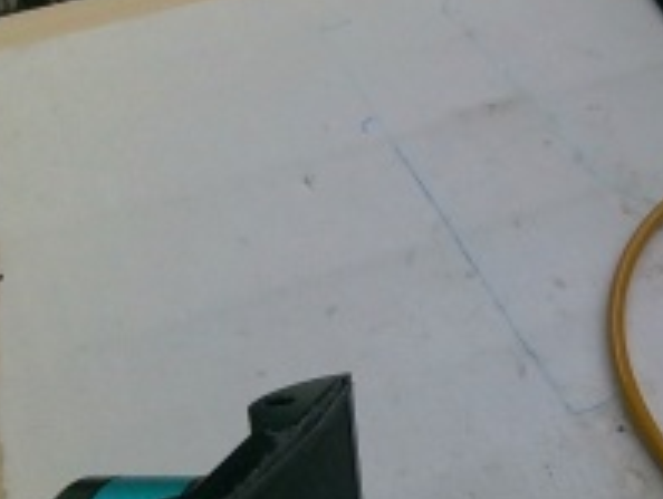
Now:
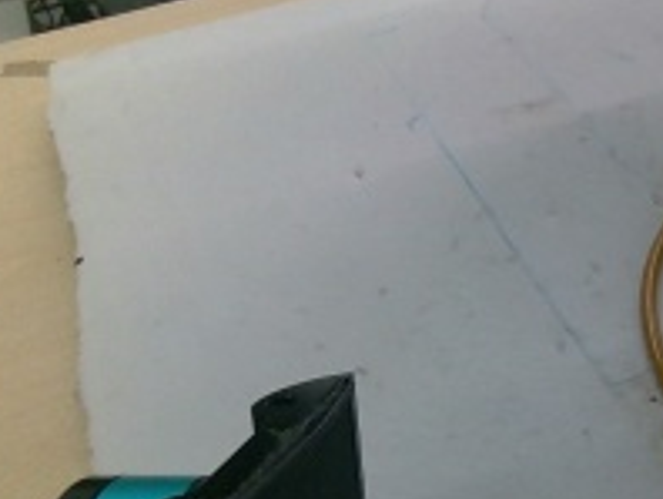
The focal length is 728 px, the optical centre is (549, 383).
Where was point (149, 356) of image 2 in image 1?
[73, 385]
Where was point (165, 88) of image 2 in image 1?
[101, 86]
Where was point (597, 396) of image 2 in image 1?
[560, 426]
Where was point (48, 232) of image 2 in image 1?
out of view
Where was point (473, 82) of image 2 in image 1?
[432, 80]
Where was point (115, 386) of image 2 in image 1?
[35, 419]
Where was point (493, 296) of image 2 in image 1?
[450, 315]
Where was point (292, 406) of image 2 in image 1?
on the gripper
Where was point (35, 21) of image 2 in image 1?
out of view
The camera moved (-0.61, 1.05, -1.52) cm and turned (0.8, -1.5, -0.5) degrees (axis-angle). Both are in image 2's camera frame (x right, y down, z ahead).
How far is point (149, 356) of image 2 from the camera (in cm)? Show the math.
Same point in image 1: (73, 385)
Lens distortion: small
With the camera's turn undone = (73, 385) rotated by (-0.8, 1.5, 0.5) degrees = (100, 391)
Parallax in x = 100 − 149 = -49 px
Pixels from centre = 100 − 549 = -449 px
Depth = (focal length × move right − pixels from centre × move ahead) ÷ parallax = (728 × (-0.61) − (-449) × (-1.52)) ÷ (-49) = (-444.08 − 682.48) ÷ (-49) = -1126.56 ÷ (-49) = 23.0 cm
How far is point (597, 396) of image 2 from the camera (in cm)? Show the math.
Same point in image 1: (560, 426)
Lens distortion: small
With the camera's turn undone = (560, 426) rotated by (-0.8, 1.5, 0.5) degrees = (579, 436)
Parallax in y = 436 − 396 = 40 px
Pixels from centre = 436 − 383 = 53 px
Depth = (focal length × move down − pixels from centre × move ahead) ÷ parallax = (728 × 1.05 − 53 × (-1.52)) ÷ 40 = (764.4 − (-80.56)) ÷ 40 = 844.96 ÷ 40 = 21.1 cm
